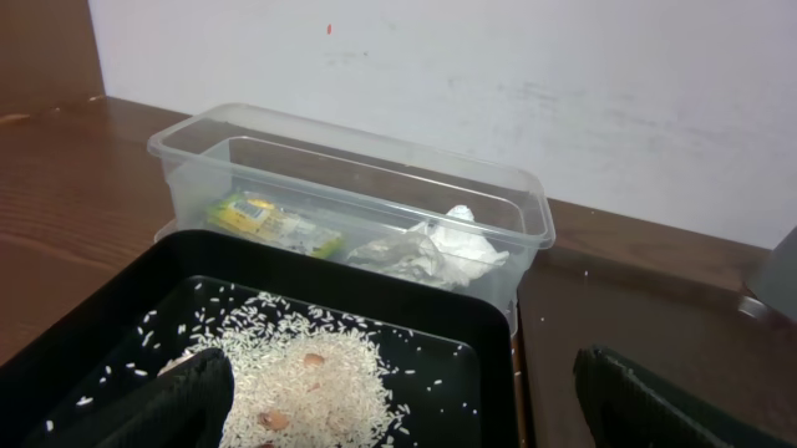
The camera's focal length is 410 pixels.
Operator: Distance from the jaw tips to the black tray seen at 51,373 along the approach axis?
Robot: 9.3 cm in the pointing direction.
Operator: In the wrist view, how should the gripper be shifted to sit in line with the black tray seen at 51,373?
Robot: 19.5 cm to the left and 10.1 cm down should do it.
